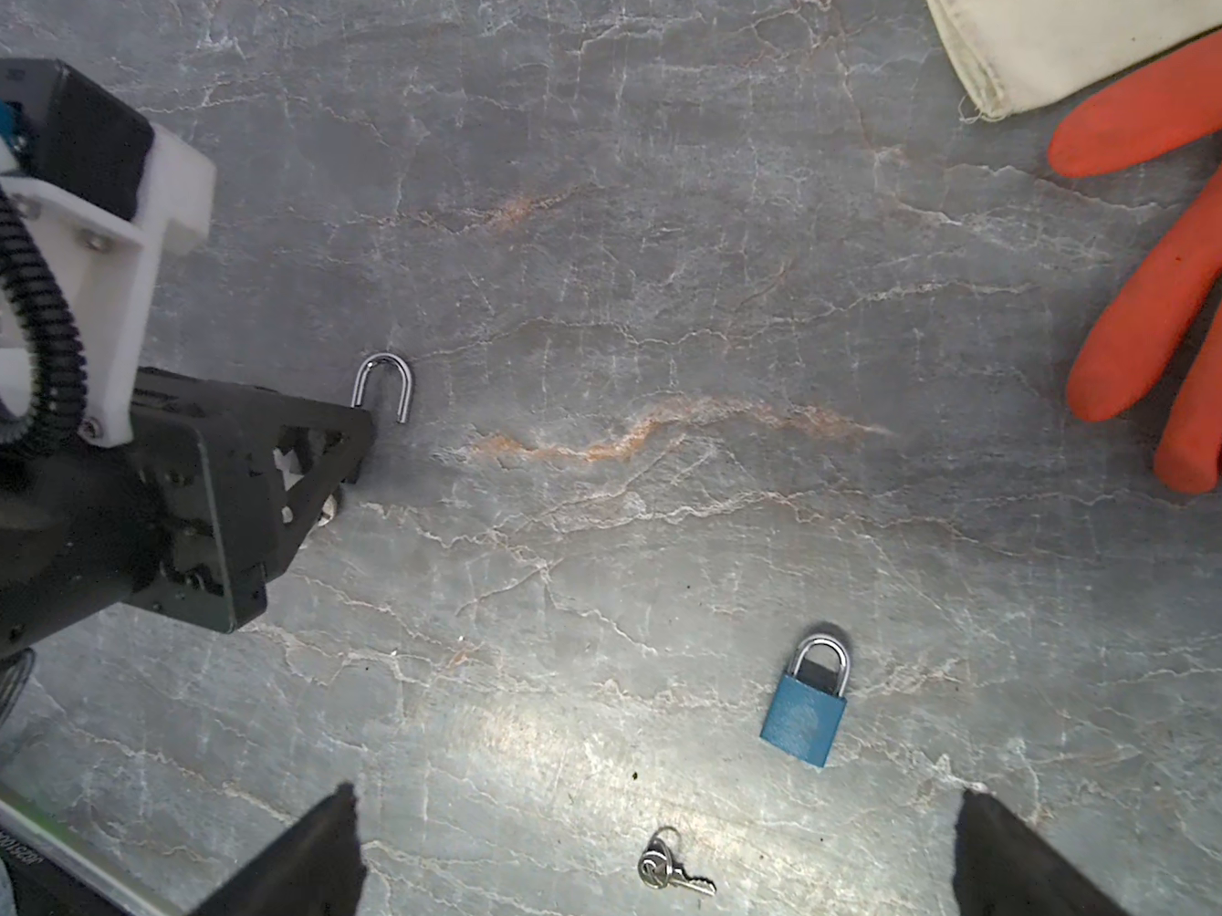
Going from the top of the image toward the bottom, which do you get to later: the small silver key at x=661, y=873 or the padlock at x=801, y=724? the small silver key
Would shoving the padlock rightward bring it closer to the middle of the picture? no
Panning which way, left or right, would be a mistake if you want the padlock centred in the shot? left
Suppose a haze effect is added that grows stronger toward the top of the picture; which of the small silver key at x=661, y=873 or the padlock looks hazier? the padlock
